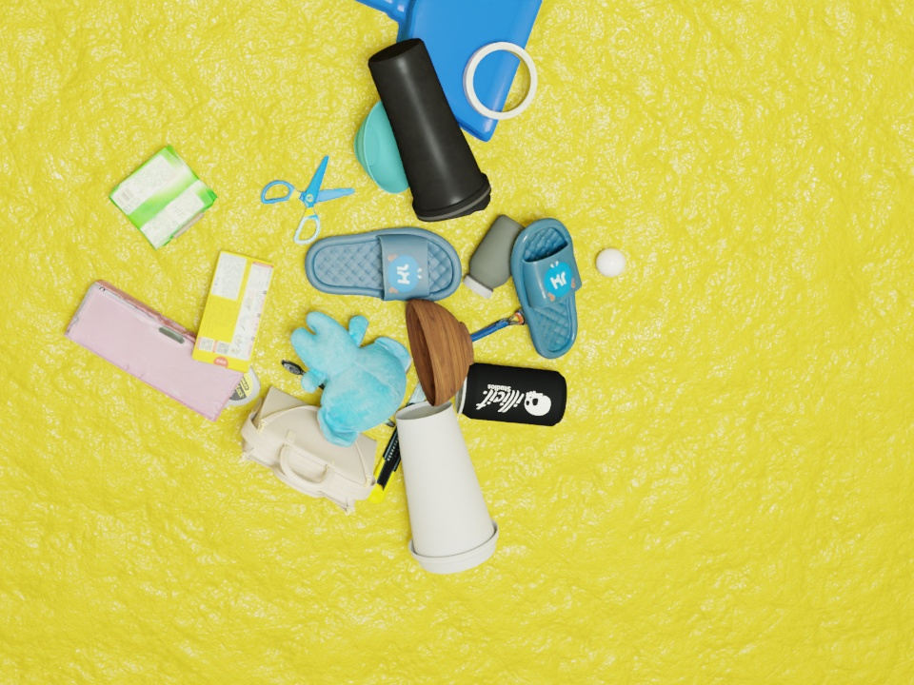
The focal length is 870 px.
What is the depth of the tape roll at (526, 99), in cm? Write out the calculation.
Opposite edges: (499, 41), (499, 120)
Actual size across the view ~ 10.1 cm
Size in pixels = 120 - 41 = 79 px
Distance = focal length * actual size / size in pixels = 870 * 10.1 / 79 = 111.2 cm
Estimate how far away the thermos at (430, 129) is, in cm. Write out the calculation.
Opposite edges: (398, 42), (458, 217)
Actual size across the view ~ 23.2 cm
Size in pixels = sqrt((458 - 398)**2 + (217 - 42)**2) = 185 px
Distance = focal length * actual size / size in pixels = 870 * 23.2 / 185 = 109.1 cm
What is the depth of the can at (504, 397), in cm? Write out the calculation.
Opposite edges: (458, 394), (566, 406)
Actual size across the view ~ 15.3 cm
Size in pixels = sqrt((566 - 458)**2 + (406 - 394)**2) = 109 px
Distance = focal length * actual size / size in pixels = 870 * 15.3 / 109 = 122.1 cm
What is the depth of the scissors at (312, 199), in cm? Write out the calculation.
Opposite edges: (293, 240), (353, 189)
Actual size across the view ~ 10.6 cm
Size in pixels = sqrt((353 - 293)**2 + (240 - 189)**2) = 79 px
Distance = focal length * actual size / size in pixels = 870 * 10.6 / 79 = 116.7 cm
